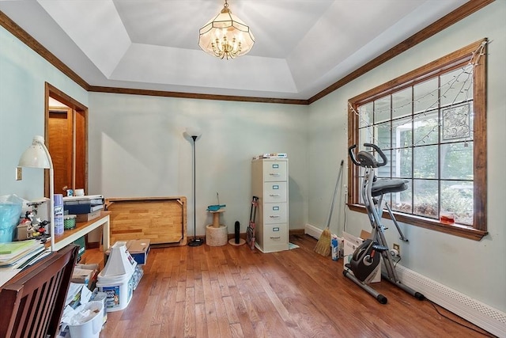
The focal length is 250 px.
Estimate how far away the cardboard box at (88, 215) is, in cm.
241.8
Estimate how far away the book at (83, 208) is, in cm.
237.9
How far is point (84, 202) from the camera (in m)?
2.41
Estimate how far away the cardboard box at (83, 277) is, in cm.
223.6
